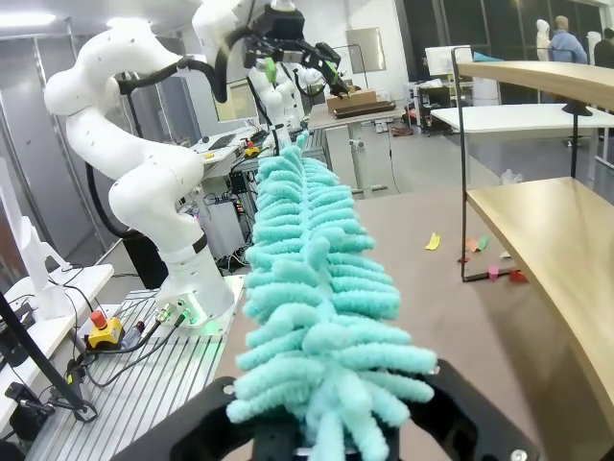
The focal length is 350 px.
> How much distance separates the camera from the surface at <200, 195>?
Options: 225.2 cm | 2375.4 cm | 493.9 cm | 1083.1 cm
225.2 cm
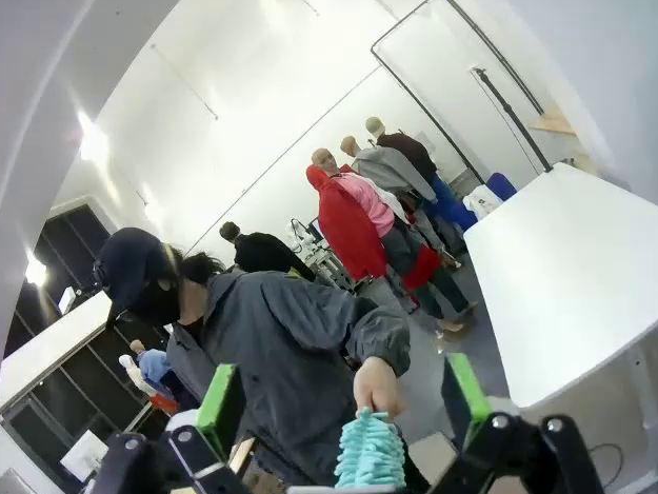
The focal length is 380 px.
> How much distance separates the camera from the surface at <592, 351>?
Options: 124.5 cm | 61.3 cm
61.3 cm
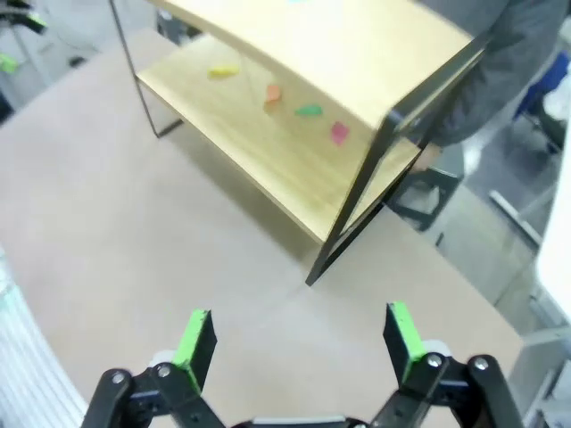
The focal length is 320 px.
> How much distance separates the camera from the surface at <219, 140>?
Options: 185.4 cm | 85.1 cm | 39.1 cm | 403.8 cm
39.1 cm
